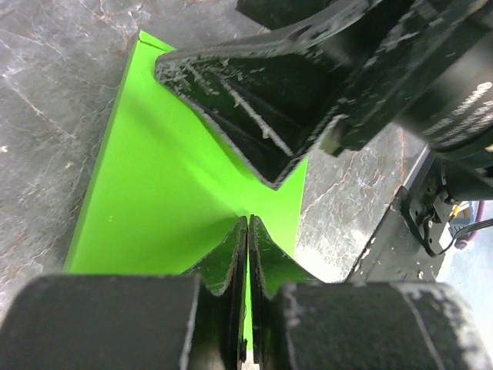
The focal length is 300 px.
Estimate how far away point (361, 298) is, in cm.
3.3
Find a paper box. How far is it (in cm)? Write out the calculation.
Location: (169, 193)
Edge pixels: (101, 150), (299, 212)
Size in the image = sqrt((299 - 101)**2 + (212 - 150)**2) = 207 px
Physical size ~ 10.3 cm
Distance = focal length * physical size / size in the image = 300 * 10.3 / 207 = 14.9 cm
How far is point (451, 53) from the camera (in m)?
0.095
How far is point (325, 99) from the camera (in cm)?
10.8
